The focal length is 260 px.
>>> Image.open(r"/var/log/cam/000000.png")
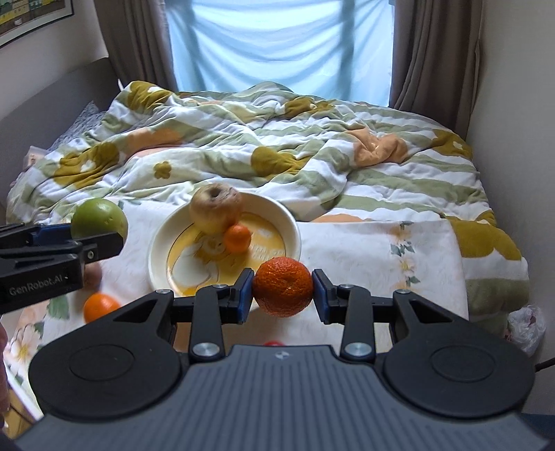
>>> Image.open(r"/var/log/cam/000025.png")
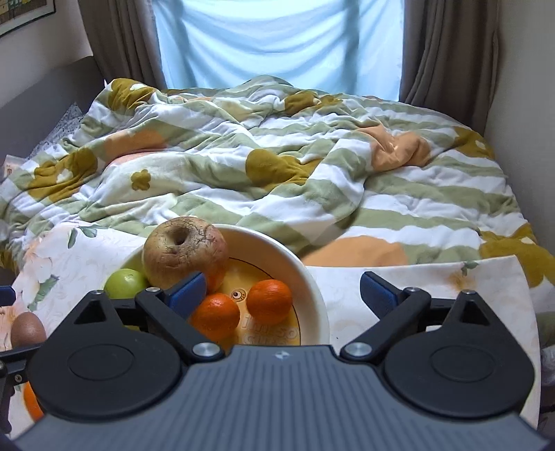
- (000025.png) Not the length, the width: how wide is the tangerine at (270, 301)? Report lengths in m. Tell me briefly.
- Around 0.035 m, I'd say.
